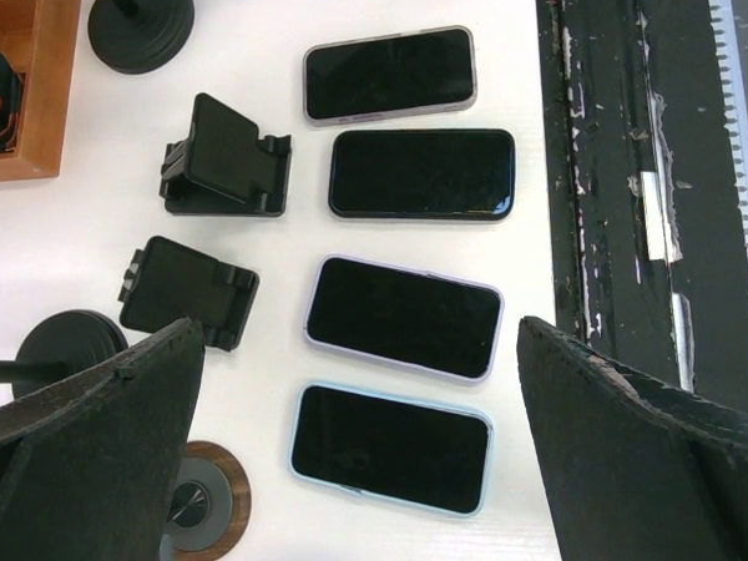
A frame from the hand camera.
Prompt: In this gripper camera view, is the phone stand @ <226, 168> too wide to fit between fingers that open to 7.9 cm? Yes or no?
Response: Yes.

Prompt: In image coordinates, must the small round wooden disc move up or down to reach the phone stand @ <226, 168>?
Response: Up.

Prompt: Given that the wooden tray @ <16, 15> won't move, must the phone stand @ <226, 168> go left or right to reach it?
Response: Left.

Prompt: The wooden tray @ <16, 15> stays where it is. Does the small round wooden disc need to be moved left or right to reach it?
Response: Left.

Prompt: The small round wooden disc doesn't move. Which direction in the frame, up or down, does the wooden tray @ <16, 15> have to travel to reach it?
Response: Down.

